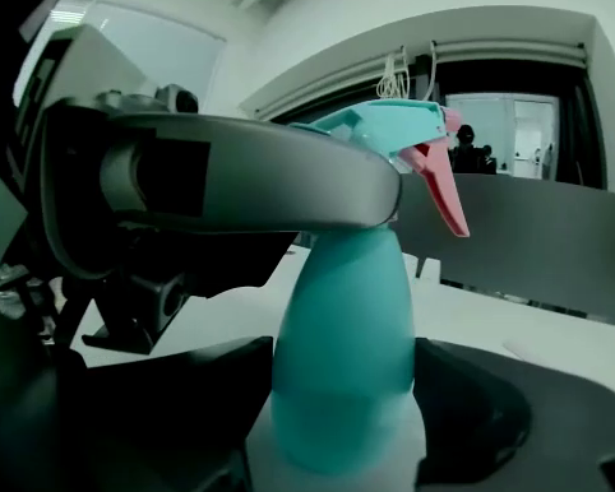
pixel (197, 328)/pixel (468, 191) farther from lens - pixel (468, 191)
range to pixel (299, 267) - 0.494 meters
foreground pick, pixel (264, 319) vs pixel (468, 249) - pixel (264, 319)
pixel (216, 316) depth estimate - 0.236 meters
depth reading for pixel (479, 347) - 0.153 meters
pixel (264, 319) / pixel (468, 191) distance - 0.432 meters
